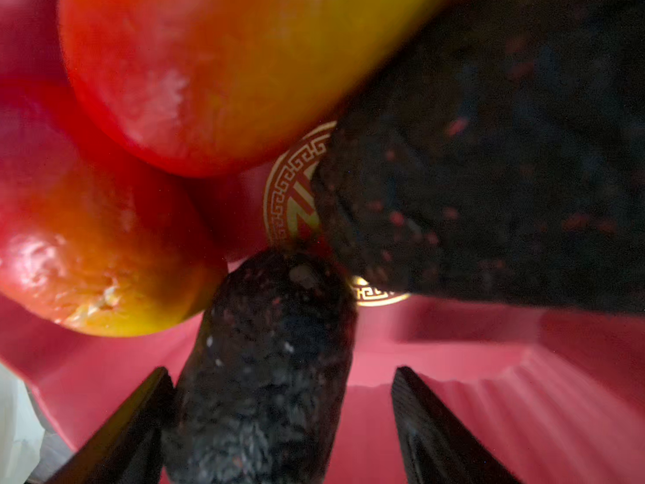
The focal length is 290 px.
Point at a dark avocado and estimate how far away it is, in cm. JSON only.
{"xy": [263, 359], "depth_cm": 6.5}
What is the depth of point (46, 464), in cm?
33.1
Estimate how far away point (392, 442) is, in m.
0.11
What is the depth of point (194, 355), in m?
0.08
